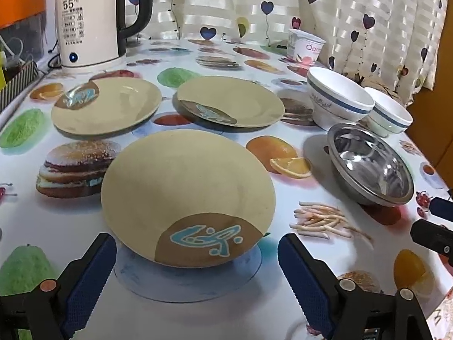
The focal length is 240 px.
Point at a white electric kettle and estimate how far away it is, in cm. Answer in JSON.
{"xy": [93, 33], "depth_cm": 34.6}
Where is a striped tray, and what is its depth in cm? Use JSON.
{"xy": [10, 89], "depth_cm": 31.1}
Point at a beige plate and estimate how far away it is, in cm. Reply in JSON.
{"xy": [187, 197], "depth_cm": 19.9}
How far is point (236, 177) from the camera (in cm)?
21.6
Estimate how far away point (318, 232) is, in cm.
18.6
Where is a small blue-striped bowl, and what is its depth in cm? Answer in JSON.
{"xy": [339, 101], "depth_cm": 24.5}
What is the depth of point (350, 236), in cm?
18.2
